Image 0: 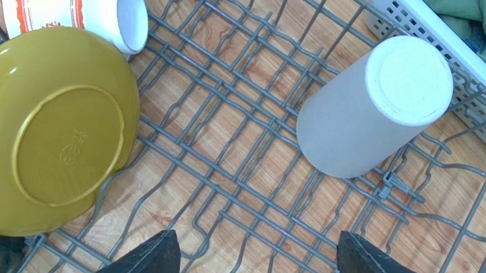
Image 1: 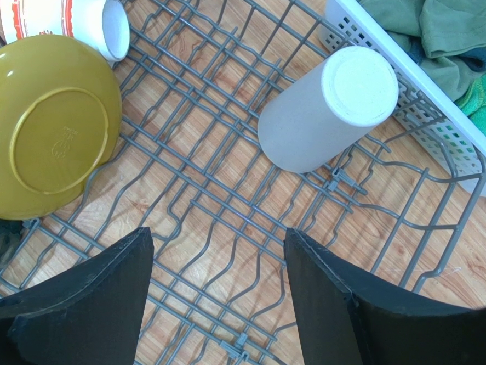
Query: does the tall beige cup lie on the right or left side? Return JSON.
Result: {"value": "right"}
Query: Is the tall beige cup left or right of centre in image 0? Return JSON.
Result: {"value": "right"}
